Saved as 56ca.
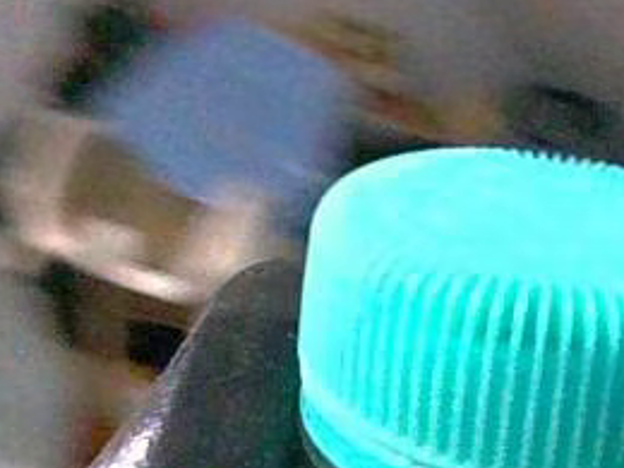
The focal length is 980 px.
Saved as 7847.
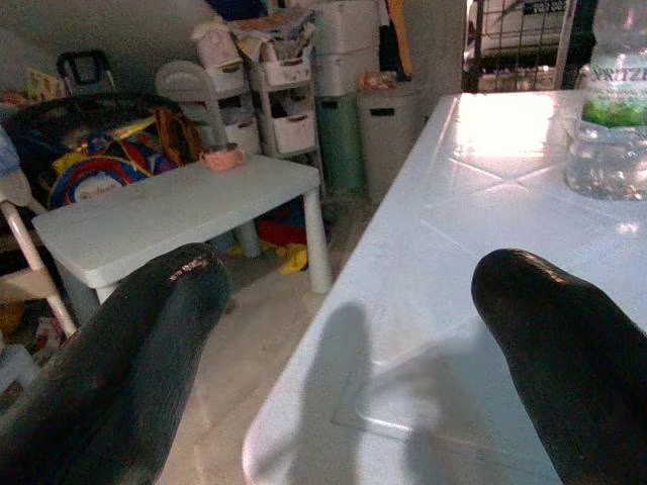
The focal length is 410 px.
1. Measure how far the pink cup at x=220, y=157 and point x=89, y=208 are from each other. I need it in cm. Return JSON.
{"value_cm": 41}
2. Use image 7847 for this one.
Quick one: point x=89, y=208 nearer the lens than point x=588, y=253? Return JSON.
{"value": false}
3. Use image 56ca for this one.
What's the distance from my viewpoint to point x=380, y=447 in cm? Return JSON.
{"value_cm": 6}
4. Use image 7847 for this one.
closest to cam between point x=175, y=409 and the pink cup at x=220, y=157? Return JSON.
{"value": "point x=175, y=409"}
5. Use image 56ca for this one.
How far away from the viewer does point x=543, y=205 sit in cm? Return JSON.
{"value_cm": 7}
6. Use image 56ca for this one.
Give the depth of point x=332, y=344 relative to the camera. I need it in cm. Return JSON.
{"value_cm": 6}
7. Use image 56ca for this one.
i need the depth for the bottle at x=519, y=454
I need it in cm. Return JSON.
{"value_cm": 6}
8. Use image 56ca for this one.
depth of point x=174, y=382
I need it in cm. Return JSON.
{"value_cm": 7}
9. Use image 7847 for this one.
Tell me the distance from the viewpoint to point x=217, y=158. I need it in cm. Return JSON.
{"value_cm": 131}
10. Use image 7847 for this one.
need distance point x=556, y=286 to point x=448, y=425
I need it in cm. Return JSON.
{"value_cm": 9}
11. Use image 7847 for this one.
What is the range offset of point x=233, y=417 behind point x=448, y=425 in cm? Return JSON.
{"value_cm": 87}
